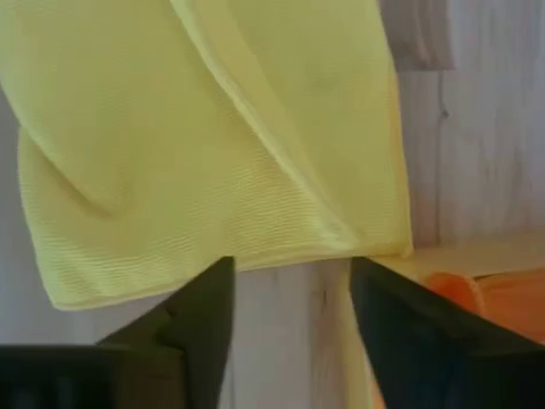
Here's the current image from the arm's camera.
Point (76, 307) appears at a camera distance of 17.8 centimetres.
The depth at point (420, 152) is 20.6 centimetres.
From where the picture was taken, point (543, 305) is about 13.9 centimetres away.
Relative to the camera, point (317, 189) sits at a depth of 18.3 centimetres.
Point (271, 120) is at a depth of 17.9 centimetres.
